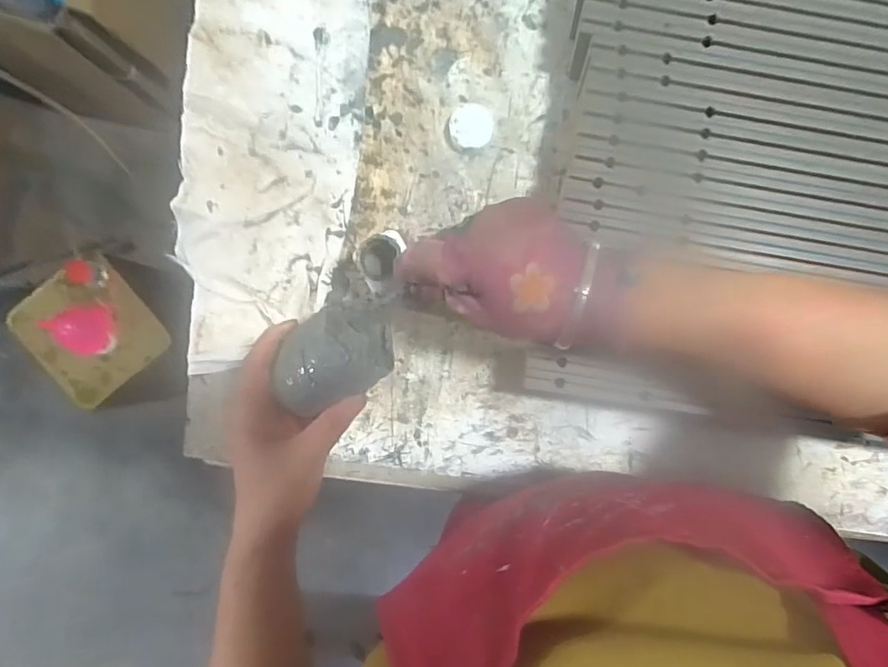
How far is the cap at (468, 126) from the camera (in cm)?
40.8
